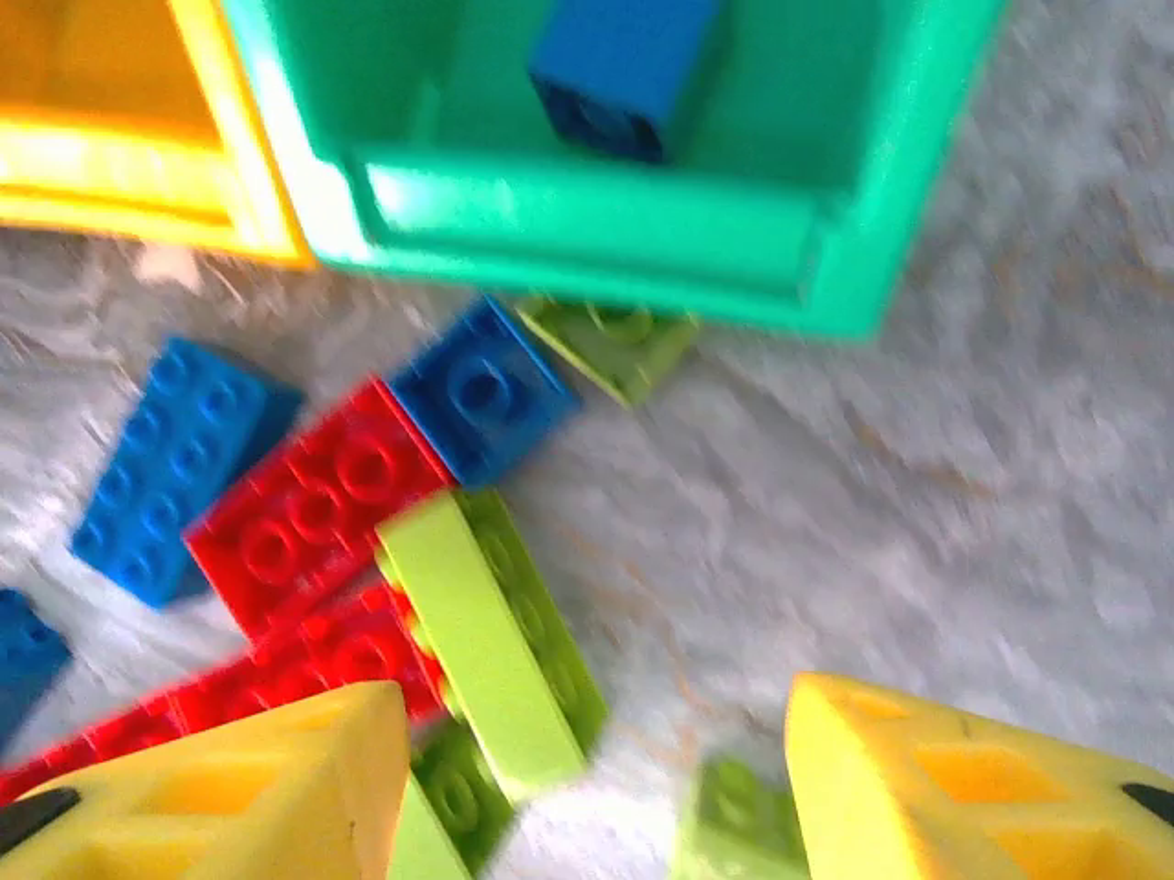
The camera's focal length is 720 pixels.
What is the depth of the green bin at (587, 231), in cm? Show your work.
Actual size ≈ 12.0 cm
Edge pixels: (281, 169), (938, 169)
Apparent size = 938 - 281 = 657 px
Distance = focal length · actual size / apparent size = 720 · 12.0 / 657 = 13.2 cm
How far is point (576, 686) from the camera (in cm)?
16.8
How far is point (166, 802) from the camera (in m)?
0.067
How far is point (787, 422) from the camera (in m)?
0.170
